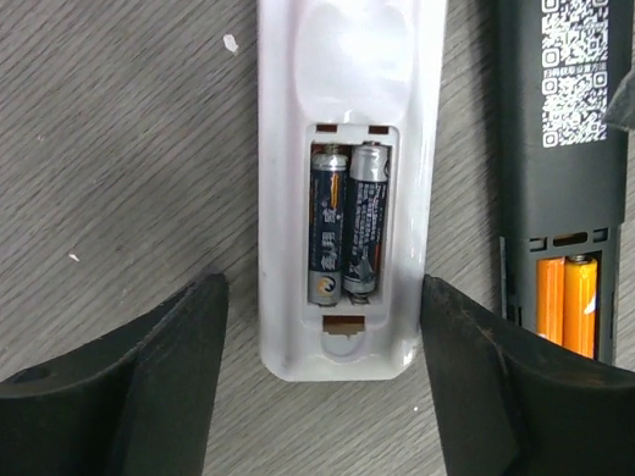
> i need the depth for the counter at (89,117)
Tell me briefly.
Along the camera's viewing axis, the counter at (89,117) is 5.4 in out.
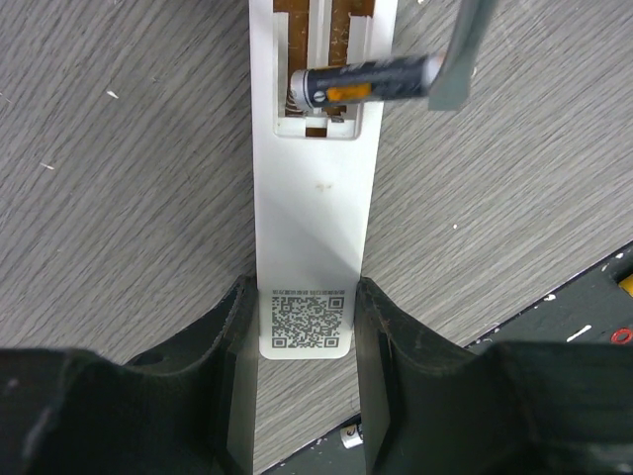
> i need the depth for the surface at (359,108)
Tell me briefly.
Along the camera's viewing axis, the surface at (359,108) is 4.1 in out.
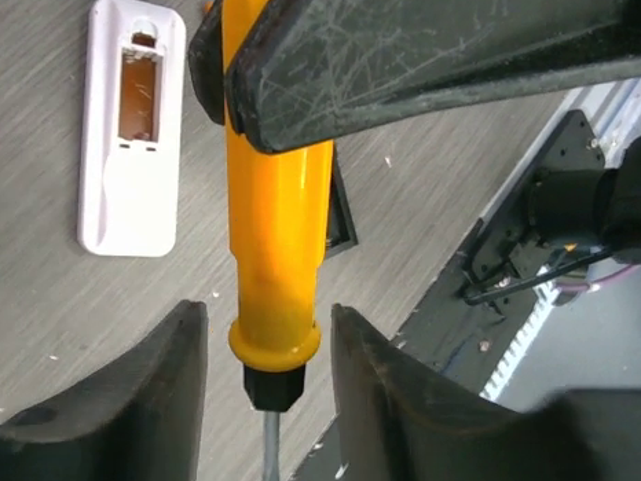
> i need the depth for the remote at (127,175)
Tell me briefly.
Along the camera's viewing axis, the remote at (127,175) is 10.4 in out.
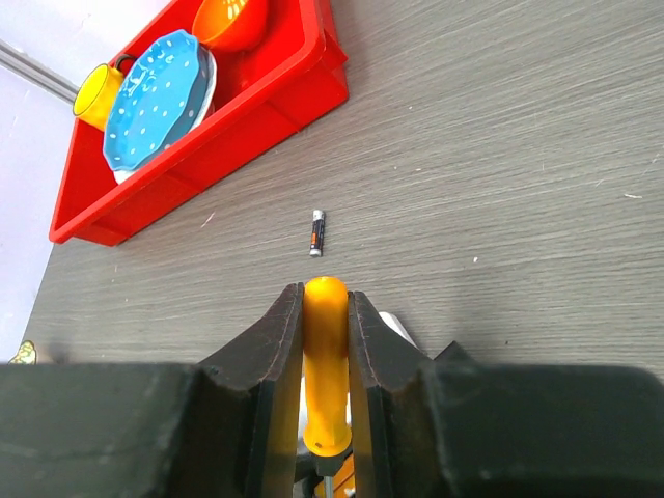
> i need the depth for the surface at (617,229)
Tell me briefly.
Along the camera's viewing axis, the surface at (617,229) is 9.1 in out.
